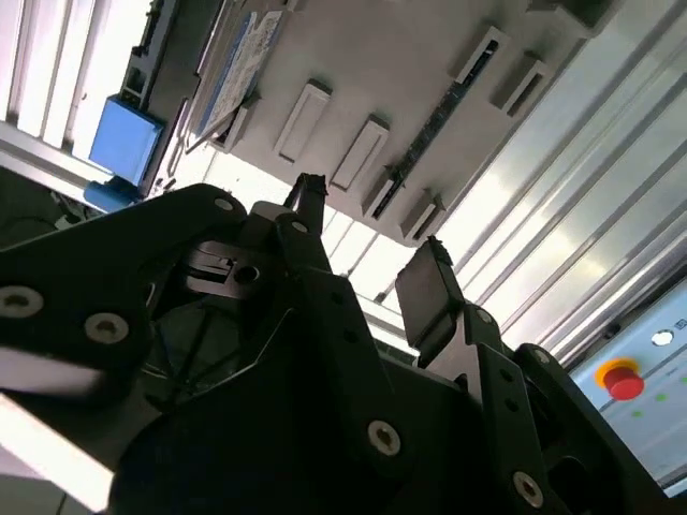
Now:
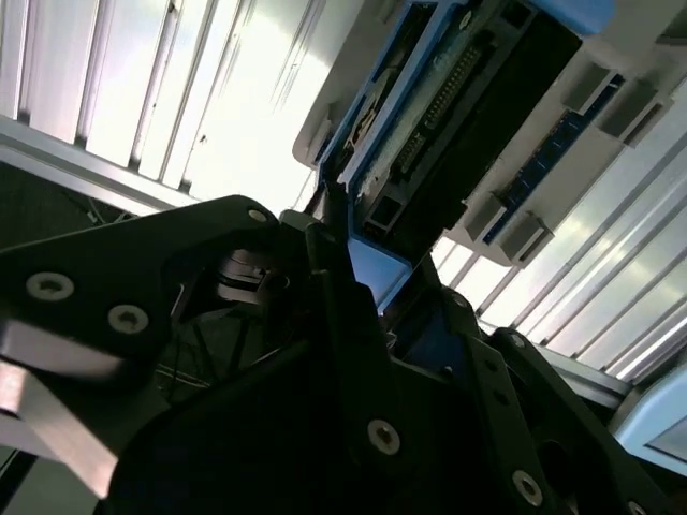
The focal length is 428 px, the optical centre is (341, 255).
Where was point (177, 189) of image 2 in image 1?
[59, 148]
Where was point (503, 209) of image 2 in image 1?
[390, 182]
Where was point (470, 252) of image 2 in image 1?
[372, 231]
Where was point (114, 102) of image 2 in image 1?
out of view
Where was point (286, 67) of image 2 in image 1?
hidden
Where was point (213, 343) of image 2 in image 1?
[174, 334]
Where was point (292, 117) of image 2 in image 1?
hidden
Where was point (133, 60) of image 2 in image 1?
out of view
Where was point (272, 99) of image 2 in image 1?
hidden
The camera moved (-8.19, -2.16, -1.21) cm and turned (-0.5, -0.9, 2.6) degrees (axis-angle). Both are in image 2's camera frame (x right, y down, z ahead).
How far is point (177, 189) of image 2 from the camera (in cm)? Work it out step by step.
Match in image 1: (59, 148)
Lens distortion: small
Without the rotation = (59, 148) rotated by (0.5, 0.9, -2.6) degrees = (63, 158)
Shift in x = 63 - 177 = -114 px
Pixels from centre = 63 - 341 = -278 px
Depth = (focal length * move right - pixels from centre * move ahead) / shift = (428 * (-8.19) - (-278) * (-1.21)) / (-114) = (-3505.32 - 336.38) / (-114) = -3841.7 / (-114) = 33.7 cm
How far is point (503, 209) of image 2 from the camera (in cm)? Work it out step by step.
Match in image 1: (390, 182)
Lens distortion: small
Without the rotation = (390, 182) rotated by (0.5, 0.9, -2.6) degrees = (393, 176)
Shift in x = 393 - 503 = -110 px
Pixels from centre = 393 - 341 = 52 px
Depth = (focal length * move right - pixels from centre * move ahead) / shift = (428 * (-8.19) - 52 * (-1.21)) / (-110) = (-3505.32 - (-62.92)) / (-110) = -3442.4 / (-110) = 31.3 cm
